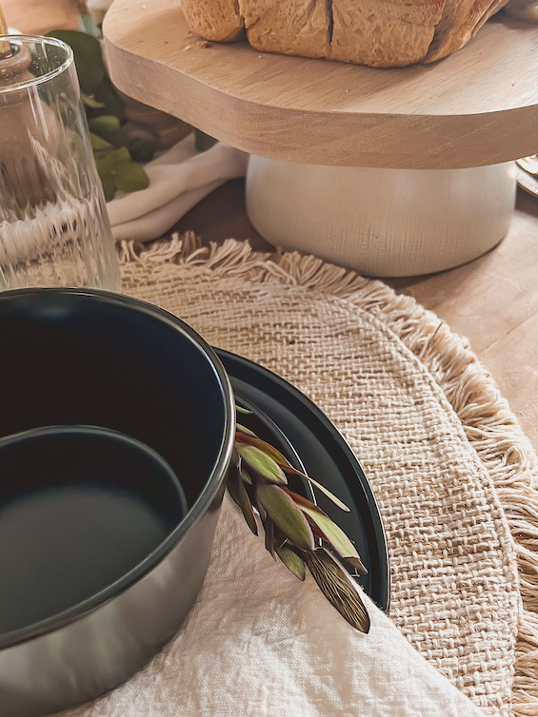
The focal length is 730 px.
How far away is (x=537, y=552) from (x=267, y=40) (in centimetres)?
37

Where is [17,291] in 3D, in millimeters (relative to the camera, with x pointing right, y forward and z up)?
(-113, 327, 30)

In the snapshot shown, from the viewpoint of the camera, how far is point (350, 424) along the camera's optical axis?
41 centimetres

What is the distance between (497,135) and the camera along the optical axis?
1.42ft

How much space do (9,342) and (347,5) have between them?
1.01 feet

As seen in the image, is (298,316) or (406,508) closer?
(406,508)

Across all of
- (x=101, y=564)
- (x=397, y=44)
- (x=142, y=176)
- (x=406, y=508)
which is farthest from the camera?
(x=142, y=176)

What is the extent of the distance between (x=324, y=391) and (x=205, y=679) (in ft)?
0.65

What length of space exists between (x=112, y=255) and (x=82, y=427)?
171 mm

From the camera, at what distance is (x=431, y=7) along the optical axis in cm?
44

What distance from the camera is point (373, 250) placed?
1.76ft

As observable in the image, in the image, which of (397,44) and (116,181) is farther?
(116,181)

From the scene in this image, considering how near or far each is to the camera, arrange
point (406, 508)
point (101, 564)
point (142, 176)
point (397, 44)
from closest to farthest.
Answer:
1. point (101, 564)
2. point (406, 508)
3. point (397, 44)
4. point (142, 176)

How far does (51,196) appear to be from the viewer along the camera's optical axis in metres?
0.45

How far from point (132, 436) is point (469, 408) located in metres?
0.19

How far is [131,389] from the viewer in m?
0.35

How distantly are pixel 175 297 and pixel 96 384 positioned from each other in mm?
171

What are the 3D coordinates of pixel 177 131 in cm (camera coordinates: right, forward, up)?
(-8, 67, 21)

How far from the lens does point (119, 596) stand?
22cm

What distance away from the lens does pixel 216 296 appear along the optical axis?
0.51 metres

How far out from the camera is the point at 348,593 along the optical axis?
0.27 metres

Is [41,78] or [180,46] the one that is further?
[180,46]

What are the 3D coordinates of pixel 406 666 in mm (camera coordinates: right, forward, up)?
(49, 266, -111)
